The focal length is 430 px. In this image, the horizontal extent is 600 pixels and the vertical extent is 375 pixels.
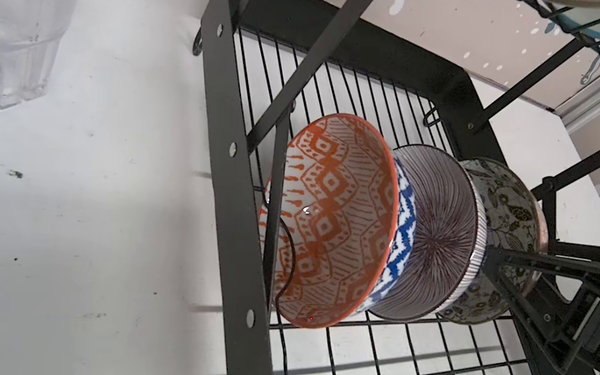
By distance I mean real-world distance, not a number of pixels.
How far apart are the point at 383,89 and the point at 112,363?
34.1cm

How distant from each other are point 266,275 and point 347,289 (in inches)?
2.94

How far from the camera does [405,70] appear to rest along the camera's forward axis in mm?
458

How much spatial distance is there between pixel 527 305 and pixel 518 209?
0.076m

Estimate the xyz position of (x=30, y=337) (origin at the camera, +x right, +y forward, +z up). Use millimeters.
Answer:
(-130, 211, -68)

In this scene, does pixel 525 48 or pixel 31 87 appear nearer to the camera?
pixel 31 87

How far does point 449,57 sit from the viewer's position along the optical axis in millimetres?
666

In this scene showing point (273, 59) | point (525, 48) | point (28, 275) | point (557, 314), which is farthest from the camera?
point (525, 48)

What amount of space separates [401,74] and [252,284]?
0.322 metres

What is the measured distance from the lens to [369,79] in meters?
0.444

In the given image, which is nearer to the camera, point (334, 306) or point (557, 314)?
point (334, 306)

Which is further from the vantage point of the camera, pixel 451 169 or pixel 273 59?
pixel 273 59

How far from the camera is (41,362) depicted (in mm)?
208

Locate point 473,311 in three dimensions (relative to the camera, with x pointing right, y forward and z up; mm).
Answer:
(128, 311, -86)

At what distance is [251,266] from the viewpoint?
0.216 m

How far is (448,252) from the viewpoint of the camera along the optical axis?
0.987 ft

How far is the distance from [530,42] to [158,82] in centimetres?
59.5

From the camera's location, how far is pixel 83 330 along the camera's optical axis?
225 millimetres

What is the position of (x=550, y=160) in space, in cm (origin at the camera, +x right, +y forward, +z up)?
(39.0, 66.1, 3.7)

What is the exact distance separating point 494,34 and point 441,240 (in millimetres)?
464

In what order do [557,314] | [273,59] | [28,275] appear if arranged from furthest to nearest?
1. [273,59]
2. [557,314]
3. [28,275]

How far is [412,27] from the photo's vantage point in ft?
1.999

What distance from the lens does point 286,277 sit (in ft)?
0.922
